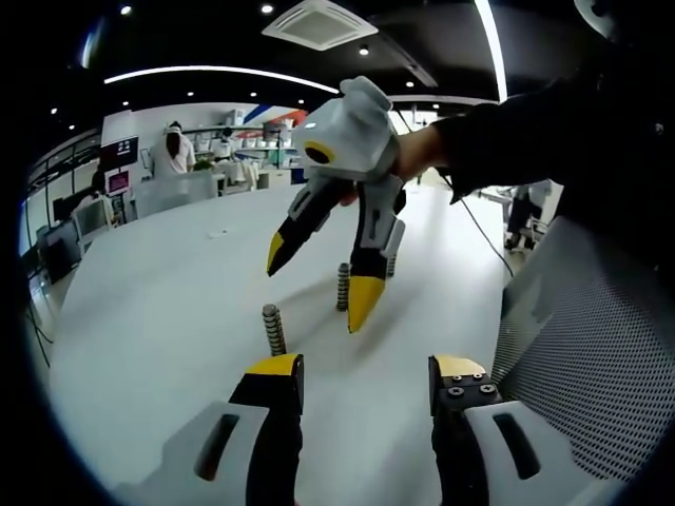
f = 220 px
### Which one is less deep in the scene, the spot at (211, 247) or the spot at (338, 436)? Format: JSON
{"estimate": "spot at (338, 436)"}

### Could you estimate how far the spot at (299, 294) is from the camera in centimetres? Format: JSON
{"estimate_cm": 28.8}

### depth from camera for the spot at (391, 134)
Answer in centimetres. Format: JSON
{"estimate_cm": 15.8}

